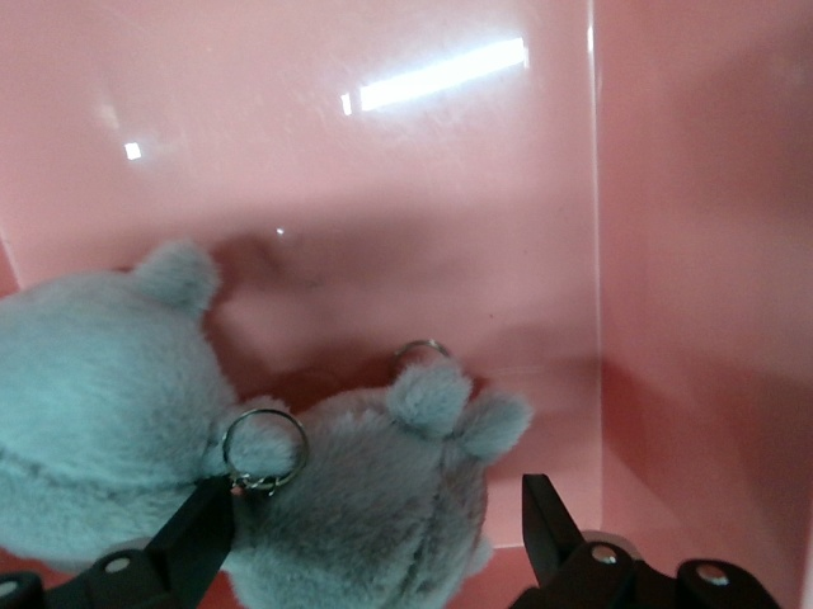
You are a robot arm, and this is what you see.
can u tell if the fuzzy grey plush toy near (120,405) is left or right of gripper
left
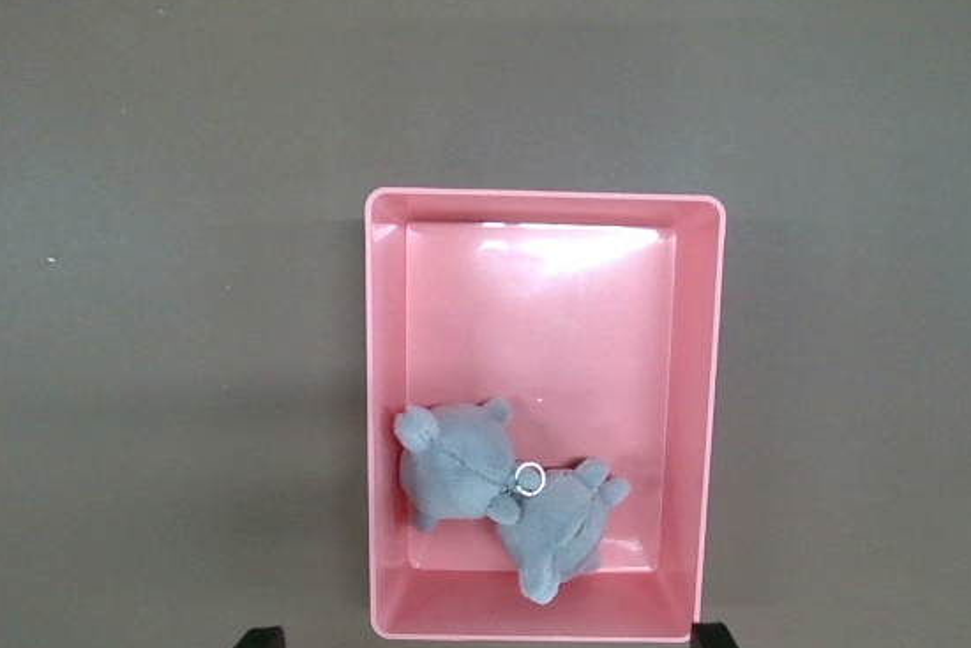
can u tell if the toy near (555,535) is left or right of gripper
right
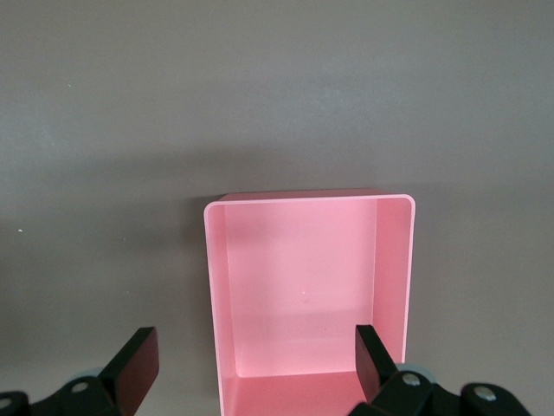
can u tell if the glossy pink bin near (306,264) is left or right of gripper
right
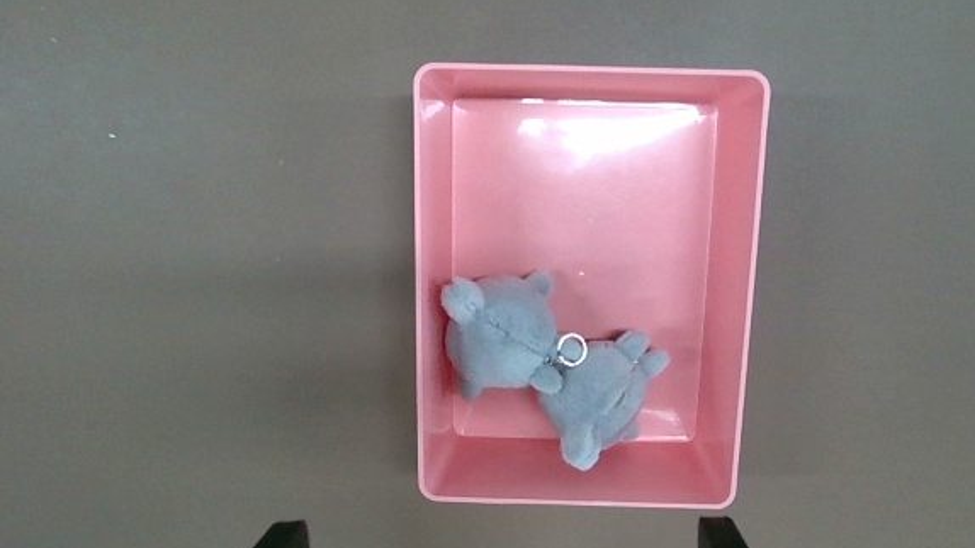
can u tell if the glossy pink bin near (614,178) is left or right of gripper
right
